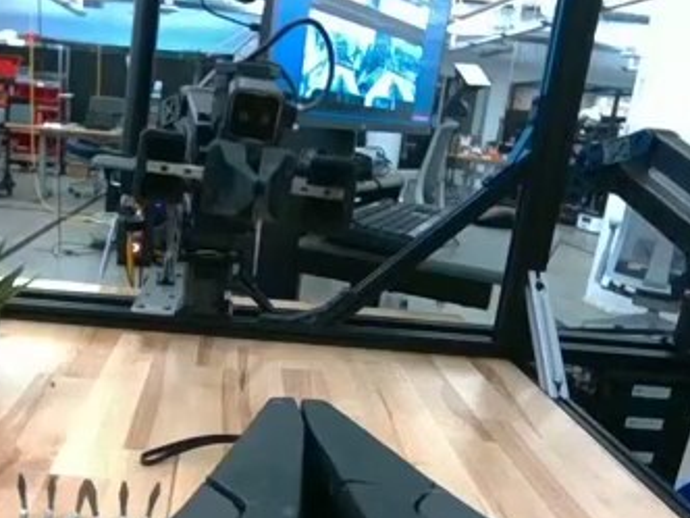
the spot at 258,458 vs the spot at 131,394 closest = the spot at 258,458
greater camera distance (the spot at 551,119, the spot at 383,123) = the spot at 383,123
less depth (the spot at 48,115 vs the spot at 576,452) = the spot at 576,452
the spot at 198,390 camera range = 59.6 cm
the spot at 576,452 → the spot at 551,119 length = 35.1 cm
